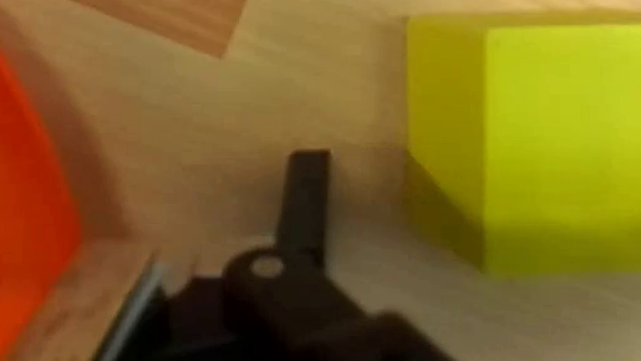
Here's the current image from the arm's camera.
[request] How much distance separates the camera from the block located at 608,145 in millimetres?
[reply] 145
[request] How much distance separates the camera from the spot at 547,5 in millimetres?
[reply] 176
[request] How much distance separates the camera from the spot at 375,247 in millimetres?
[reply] 188
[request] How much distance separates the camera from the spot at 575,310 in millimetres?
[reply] 191
